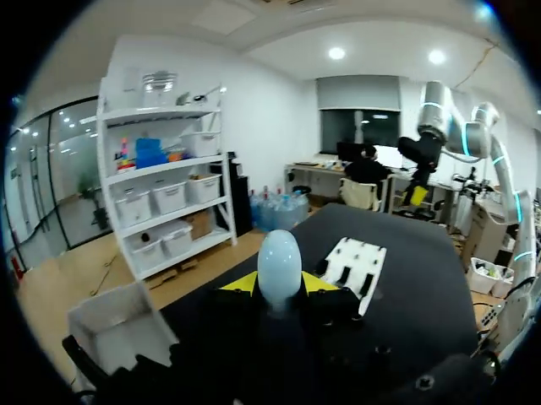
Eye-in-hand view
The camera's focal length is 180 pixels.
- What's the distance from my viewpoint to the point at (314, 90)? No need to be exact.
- About 284 cm.
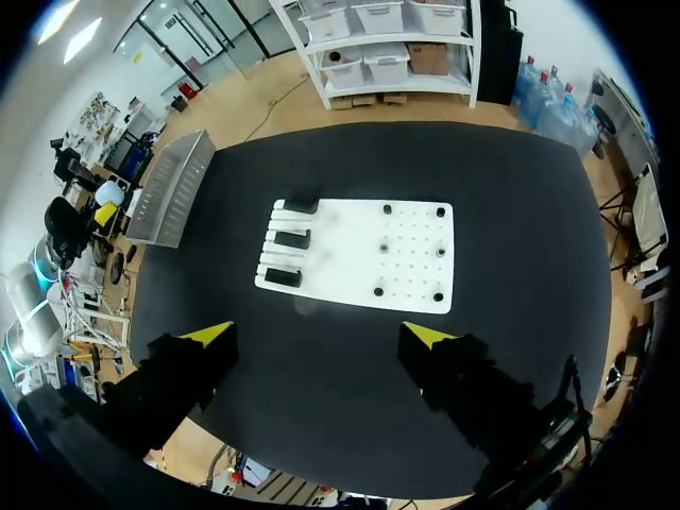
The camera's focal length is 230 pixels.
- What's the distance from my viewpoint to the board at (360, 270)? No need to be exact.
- About 31 cm.
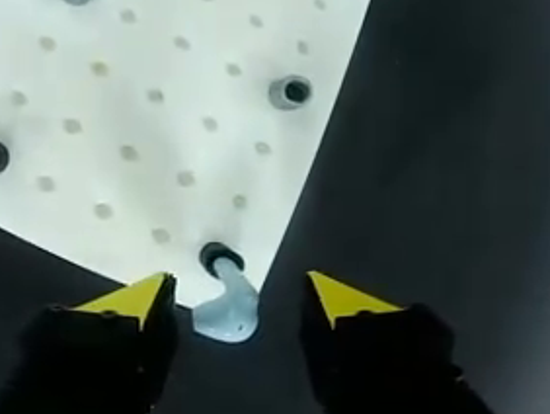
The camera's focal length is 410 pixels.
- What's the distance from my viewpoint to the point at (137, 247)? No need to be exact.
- About 13 cm.
